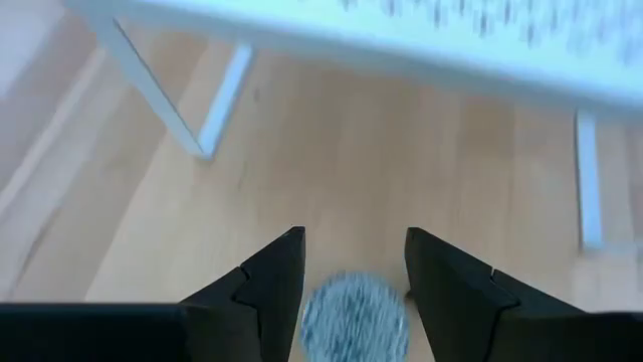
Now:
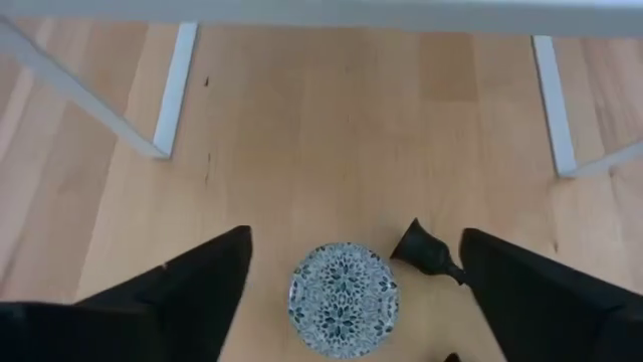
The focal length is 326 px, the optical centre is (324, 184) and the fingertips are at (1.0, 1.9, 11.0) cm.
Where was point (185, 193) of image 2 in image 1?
[217, 195]
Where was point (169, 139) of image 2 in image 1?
[212, 141]
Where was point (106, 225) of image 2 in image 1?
[138, 212]
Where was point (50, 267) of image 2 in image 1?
[77, 245]
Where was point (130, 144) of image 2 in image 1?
[176, 137]
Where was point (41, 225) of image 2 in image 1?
[78, 202]
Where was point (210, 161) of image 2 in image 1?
[245, 169]
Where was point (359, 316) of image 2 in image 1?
[367, 351]
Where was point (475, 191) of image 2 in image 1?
[498, 243]
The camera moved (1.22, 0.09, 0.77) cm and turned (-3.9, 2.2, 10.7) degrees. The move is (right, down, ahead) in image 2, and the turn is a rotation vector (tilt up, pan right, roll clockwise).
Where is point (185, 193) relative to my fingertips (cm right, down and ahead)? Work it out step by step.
In image 1: (217, 195)
Lens distortion: small
Corrected for the turn = (217, 195) rotated by (3.9, -2.2, -10.7) degrees = (205, 194)
Disparity in x = 205 − 185 = 20 px
Pixels from centre = 205 − 324 = -119 px
Depth = (focal length × move right − pixels from centre × move ahead) ÷ disparity = (326 × 1.22 − (-119) × 0.77) ÷ 20 = (397.72 − (-91.63)) ÷ 20 = 489.35 ÷ 20 = 24.5 cm
Right of the camera = (x − centre x) × depth ÷ focal length = (185 − 324) × 24.5 ÷ 326 = -10.4 cm
Down from the camera = (y − centre y) × depth ÷ focal length = (193 − 184) × 24.5 ÷ 326 = 0.7 cm
From the fingertips = (right, down, depth) − fingertips = (-10.4, 0.7, 24.5) − (1.0, 1.9, 11.0) = (-11.4, -1.2, 13.5) cm
Is that point where the fingertips would close? no
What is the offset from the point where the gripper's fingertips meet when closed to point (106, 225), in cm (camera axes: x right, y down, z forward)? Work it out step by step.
In image 1: (138, 212)
Lens distortion: small
Corrected for the turn = (138, 212) rotated by (3.9, -2.2, -10.7) degrees = (129, 226)
Disparity in x = 129 − 106 = 23 px
Pixels from centre = 129 − 324 = -195 px
Depth = (focal length × move right − pixels from centre × move ahead) ÷ disparity = (326 × 1.22 − (-195) × 0.77) ÷ 23 = (397.72 − (-150.15)) ÷ 23 = 547.87 ÷ 23 = 23.8 cm
Right of the camera ≈ -16.1 cm
Down from the camera ≈ 3.1 cm
From the fingertips = (right, down, depth) − fingertips = (-16.1, 3.1, 23.8) − (1.0, 1.9, 11.0) = (-17.1, 1.2, 12.8) cm
Is that point where the fingertips would close? no
